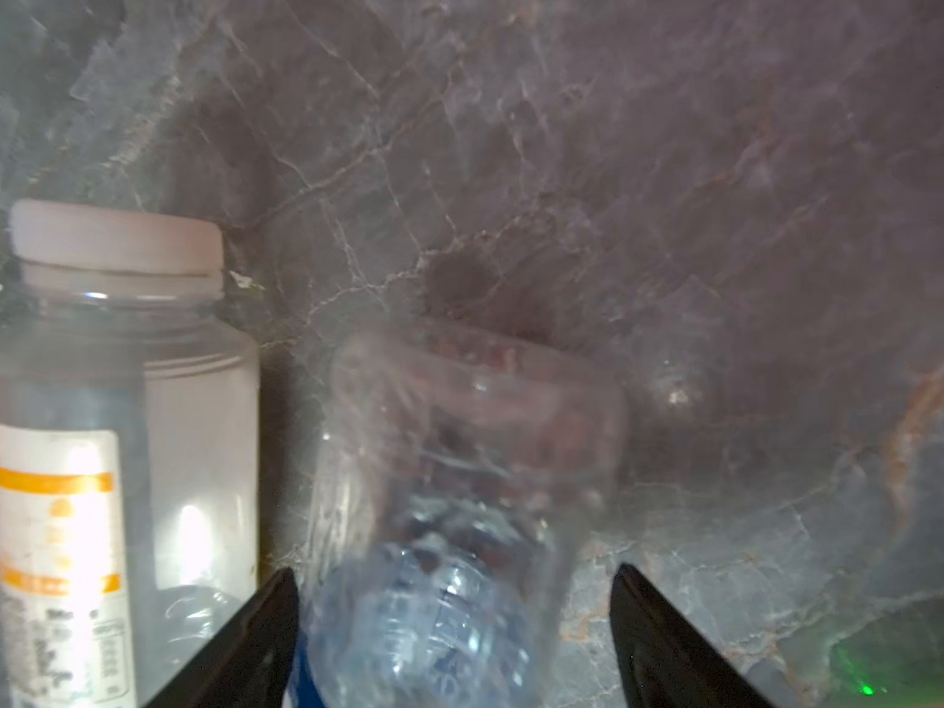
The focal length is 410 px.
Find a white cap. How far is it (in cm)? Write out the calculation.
Pixel: (87, 239)
Endpoints: (112, 284), (120, 211)
Size in pixels = √((120 - 112)² + (284 - 211)²) = 73 px
Actual size ≈ 1.5 cm
Distance from the camera = focal length · actual size / size in pixels = 410 · 1.5 / 73 = 8.4 cm
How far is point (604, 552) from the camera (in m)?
0.127
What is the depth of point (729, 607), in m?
0.124
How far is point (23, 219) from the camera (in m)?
0.087
